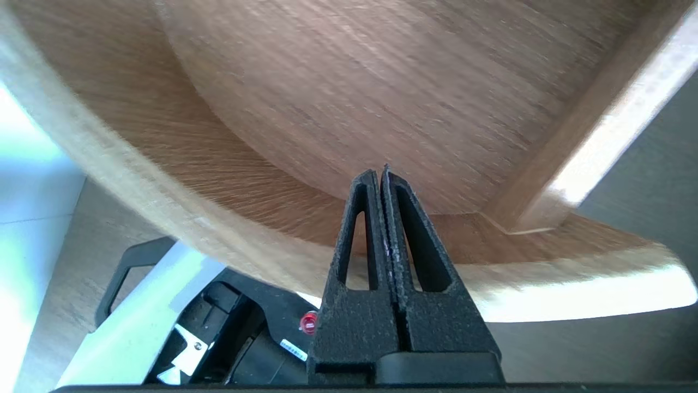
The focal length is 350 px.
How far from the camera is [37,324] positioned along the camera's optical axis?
0.857 m

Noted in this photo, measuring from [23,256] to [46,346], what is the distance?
306 millimetres

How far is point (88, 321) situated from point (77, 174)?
35.9 centimetres

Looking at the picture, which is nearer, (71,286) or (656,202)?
(656,202)

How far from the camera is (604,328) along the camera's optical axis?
0.598 metres

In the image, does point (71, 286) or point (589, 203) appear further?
point (71, 286)

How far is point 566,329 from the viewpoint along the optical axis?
618mm

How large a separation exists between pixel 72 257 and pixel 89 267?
0.137 ft

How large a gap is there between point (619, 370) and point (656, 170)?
350 millimetres

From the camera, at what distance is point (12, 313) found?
0.765 meters

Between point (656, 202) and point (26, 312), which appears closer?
point (656, 202)

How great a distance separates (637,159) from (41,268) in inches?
46.98

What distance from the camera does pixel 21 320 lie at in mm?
798

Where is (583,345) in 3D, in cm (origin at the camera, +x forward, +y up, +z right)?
(61.3, -26.3, 41.3)

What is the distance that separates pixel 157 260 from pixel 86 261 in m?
0.439

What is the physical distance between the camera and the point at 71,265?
79.1 centimetres

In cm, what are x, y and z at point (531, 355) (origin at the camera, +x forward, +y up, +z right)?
(64.3, -29.3, 33.6)

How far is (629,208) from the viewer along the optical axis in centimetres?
57.3

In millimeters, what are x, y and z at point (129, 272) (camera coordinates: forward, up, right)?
(523, -113, -333)

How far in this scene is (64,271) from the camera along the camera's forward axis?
2.622 ft

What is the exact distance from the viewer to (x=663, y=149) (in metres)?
0.554
